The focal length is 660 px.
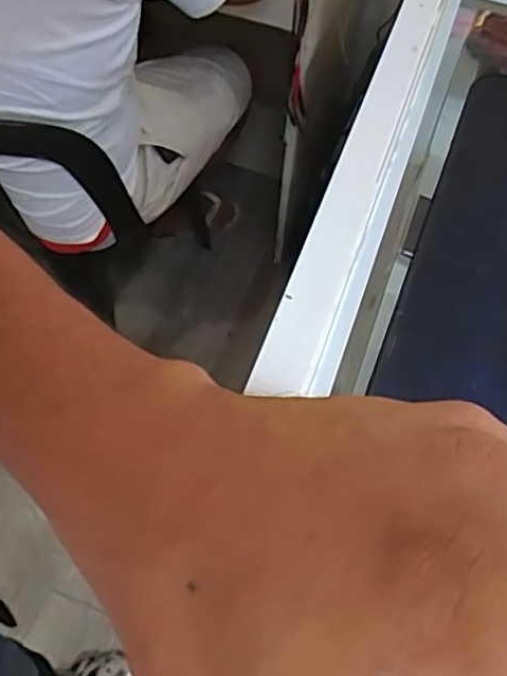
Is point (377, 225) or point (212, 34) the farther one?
point (212, 34)

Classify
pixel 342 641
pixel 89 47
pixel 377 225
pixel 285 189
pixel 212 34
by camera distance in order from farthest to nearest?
pixel 285 189 > pixel 212 34 > pixel 89 47 > pixel 377 225 > pixel 342 641

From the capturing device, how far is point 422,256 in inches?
13.74

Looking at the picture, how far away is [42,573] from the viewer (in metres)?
1.274

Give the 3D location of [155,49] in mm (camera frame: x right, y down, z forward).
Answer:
(-194, -574, 1279)

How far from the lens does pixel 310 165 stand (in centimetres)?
136.7

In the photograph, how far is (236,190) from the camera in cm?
169.3

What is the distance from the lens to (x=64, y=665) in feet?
3.934

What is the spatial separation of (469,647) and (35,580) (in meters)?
1.316

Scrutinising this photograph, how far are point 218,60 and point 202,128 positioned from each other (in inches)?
6.16

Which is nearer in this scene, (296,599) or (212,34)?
(296,599)

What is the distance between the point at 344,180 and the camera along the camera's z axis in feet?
1.213

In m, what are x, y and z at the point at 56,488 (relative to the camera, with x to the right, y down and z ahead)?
(-0.049, 0.037, 0.167)

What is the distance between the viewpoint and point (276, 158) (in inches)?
68.31

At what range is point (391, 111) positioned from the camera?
0.399 meters

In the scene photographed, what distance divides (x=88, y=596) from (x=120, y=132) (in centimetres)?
84.0

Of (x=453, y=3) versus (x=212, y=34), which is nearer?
(x=453, y=3)

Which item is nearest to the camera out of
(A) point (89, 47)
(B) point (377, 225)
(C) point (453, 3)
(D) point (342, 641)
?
(D) point (342, 641)

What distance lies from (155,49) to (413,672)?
1349 millimetres

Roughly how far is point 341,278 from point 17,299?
0.568 ft

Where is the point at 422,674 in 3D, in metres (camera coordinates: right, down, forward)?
(0.026, 0.051, 0.103)

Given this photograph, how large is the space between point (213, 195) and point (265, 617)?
64.02 inches

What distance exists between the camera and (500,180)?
0.374 meters
